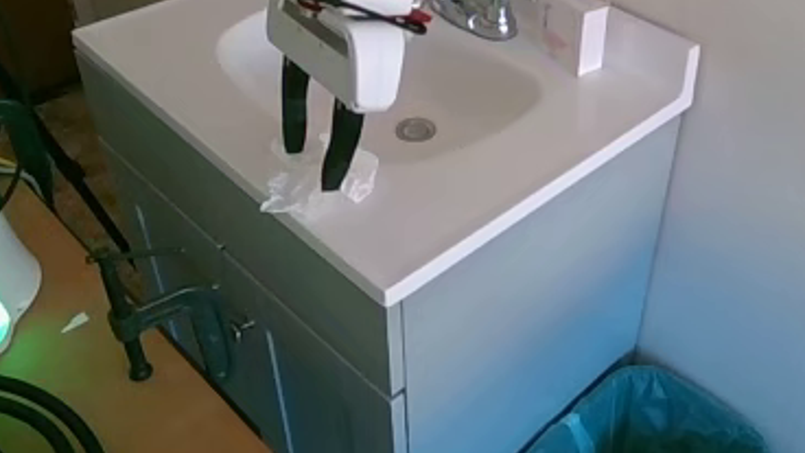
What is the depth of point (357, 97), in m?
0.705
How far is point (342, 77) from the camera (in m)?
0.723
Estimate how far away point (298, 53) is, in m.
0.788
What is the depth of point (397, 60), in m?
0.714
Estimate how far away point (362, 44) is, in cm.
69.1
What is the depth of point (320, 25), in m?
0.756
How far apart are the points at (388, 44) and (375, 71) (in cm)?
2.4
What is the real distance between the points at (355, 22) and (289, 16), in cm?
13.6
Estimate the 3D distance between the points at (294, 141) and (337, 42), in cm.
15.6
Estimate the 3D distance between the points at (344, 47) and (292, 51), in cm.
10.0
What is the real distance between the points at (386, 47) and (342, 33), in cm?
4.6
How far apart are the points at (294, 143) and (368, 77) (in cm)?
18.2
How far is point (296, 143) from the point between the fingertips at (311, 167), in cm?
4.0
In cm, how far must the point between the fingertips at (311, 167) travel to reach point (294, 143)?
4.1
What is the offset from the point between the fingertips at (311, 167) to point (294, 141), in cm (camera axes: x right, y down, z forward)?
-2.2, -2.5, 2.4
